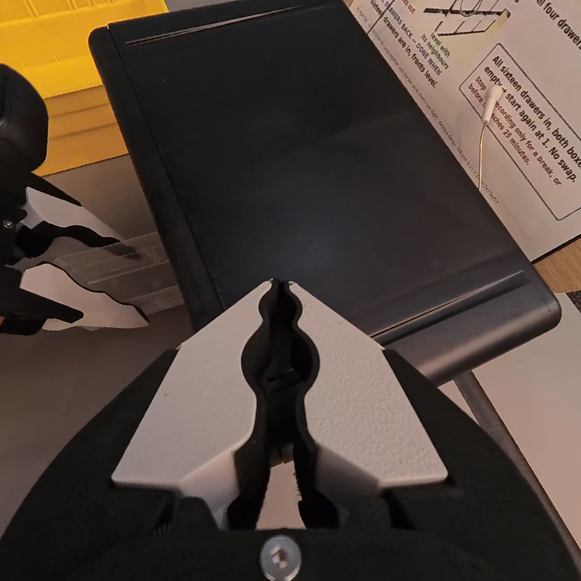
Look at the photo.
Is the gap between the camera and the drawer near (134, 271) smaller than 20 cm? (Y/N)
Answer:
N.
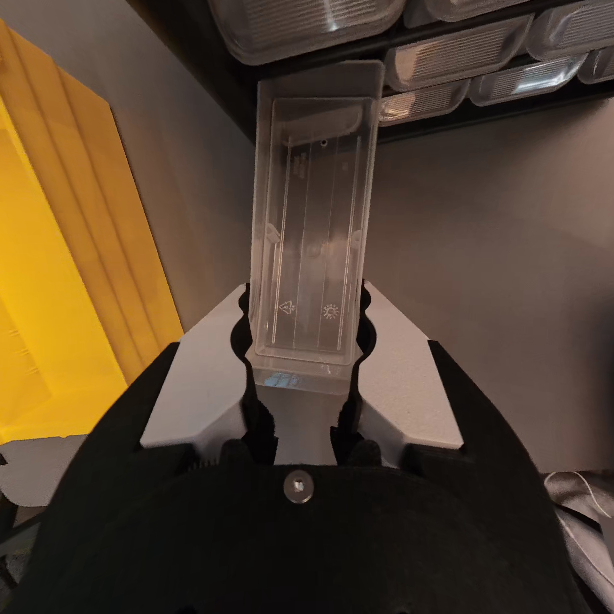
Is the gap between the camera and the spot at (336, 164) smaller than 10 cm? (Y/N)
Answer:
N.
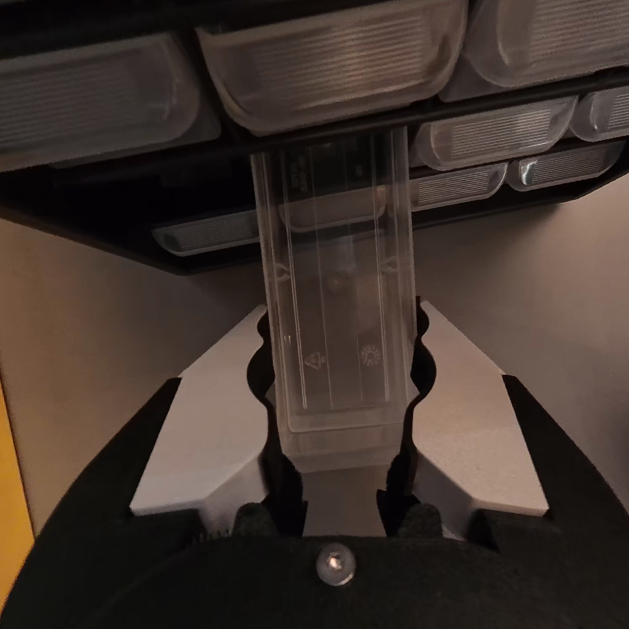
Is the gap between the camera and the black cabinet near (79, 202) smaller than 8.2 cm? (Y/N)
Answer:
N.
